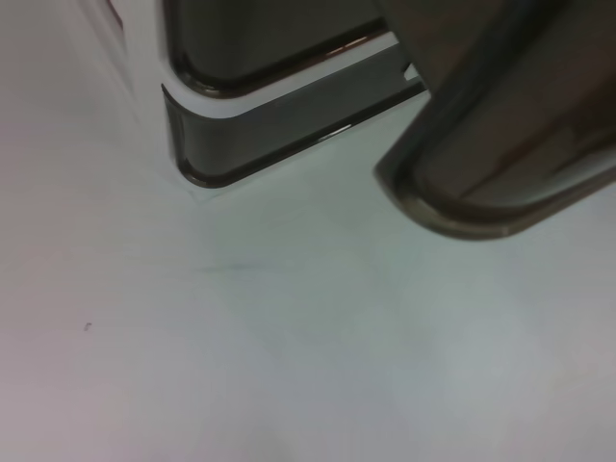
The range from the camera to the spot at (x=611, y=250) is 0.314 m.
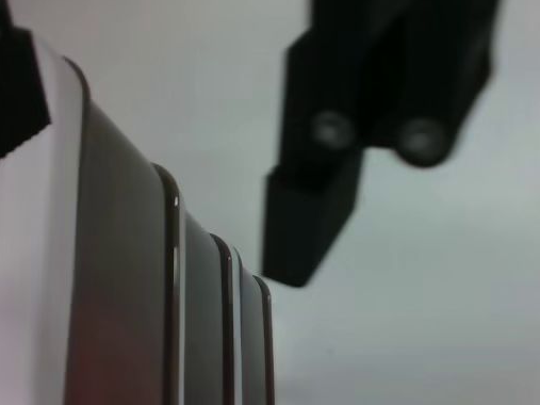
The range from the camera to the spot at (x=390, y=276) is 0.421 m.
